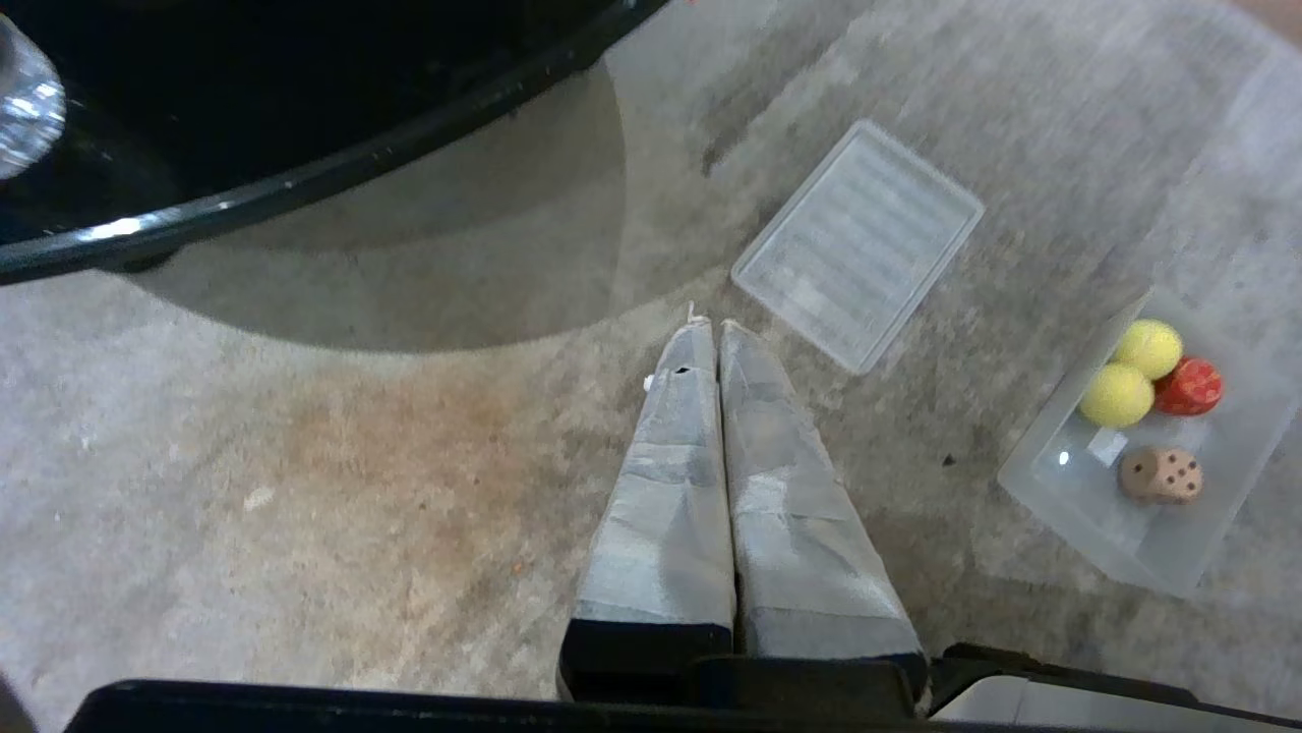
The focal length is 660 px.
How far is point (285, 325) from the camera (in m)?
0.67
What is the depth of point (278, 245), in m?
0.69
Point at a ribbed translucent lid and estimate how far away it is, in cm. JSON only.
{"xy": [856, 242], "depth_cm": 74.6}
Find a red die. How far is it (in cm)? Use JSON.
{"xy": [1188, 387], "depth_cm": 67.4}
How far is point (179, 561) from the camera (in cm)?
60.7
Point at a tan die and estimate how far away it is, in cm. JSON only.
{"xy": [1162, 474], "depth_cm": 65.0}
